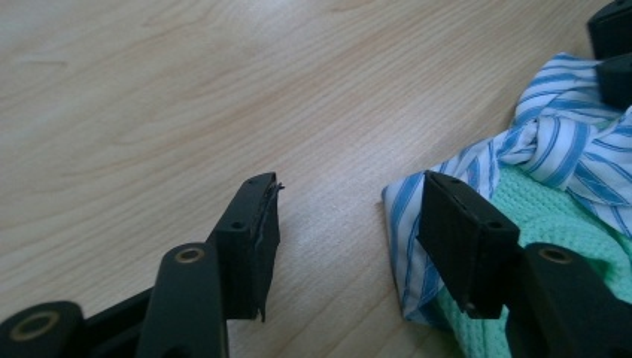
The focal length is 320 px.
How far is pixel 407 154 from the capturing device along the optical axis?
0.134 m

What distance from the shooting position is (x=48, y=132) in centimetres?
13.0

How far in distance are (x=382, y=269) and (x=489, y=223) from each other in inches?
2.18

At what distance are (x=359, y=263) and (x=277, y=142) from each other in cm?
5.8

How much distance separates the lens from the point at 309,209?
124 mm

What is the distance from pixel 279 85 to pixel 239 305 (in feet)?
0.323

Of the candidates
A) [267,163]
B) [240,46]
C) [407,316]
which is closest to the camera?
[407,316]

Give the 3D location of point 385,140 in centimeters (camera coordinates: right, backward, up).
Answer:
(2.9, -13.6, 1.6)

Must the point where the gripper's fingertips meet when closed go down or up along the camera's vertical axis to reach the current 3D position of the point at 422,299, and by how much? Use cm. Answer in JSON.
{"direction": "down", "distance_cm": 3.2}

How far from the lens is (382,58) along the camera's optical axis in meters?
0.152

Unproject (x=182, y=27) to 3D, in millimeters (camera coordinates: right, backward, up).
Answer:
(-64, -153, 72)

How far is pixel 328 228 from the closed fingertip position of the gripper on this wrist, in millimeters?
14

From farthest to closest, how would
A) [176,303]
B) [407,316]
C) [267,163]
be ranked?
[267,163] > [407,316] > [176,303]

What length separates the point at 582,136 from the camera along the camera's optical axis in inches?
4.36

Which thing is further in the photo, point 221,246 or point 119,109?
point 119,109

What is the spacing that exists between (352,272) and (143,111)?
0.108 meters

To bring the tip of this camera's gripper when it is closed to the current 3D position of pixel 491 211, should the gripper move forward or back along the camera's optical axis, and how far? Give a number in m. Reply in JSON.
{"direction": "back", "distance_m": 0.042}

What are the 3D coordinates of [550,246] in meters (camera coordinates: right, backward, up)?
(0.048, -0.065, -0.014)

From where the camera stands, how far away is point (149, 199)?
0.401 feet

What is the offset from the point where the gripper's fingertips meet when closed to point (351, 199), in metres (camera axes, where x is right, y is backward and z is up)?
(0.004, -0.012, 0.000)

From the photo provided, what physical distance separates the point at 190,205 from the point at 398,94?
100 mm

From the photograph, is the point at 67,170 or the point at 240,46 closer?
the point at 67,170

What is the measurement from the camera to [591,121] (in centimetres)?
12.6

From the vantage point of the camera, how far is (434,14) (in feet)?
0.536

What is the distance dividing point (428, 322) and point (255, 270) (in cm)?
6.8

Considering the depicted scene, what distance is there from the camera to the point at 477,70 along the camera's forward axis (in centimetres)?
15.2

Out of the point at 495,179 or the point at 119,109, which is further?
the point at 119,109
